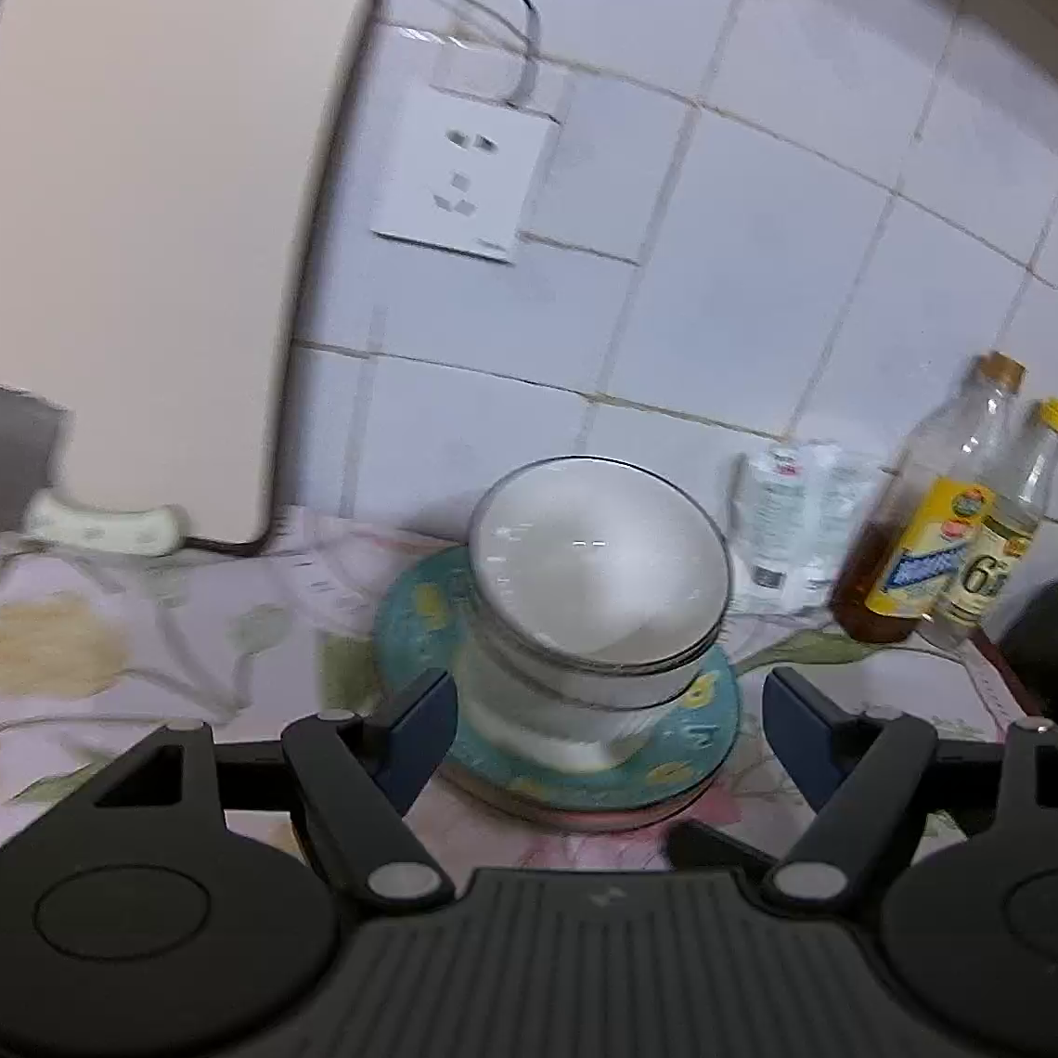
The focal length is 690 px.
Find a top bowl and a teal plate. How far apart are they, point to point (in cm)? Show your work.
Top bowl: pixel (607, 572), depth ≈ 31.7 cm
Teal plate: pixel (421, 613), depth ≈ 37.3 cm
Offset across the image ≈ 10.6 cm
Depth offset = 37.3 - 31.7 = 5.6 cm
Straight-line distance = sqrt(offset across the image^2 + depth offset^2) = sqrt(10.6^2 + 5.6^2) = 12.0 cm
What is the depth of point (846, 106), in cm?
37.0
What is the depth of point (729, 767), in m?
0.393
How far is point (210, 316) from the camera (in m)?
0.345
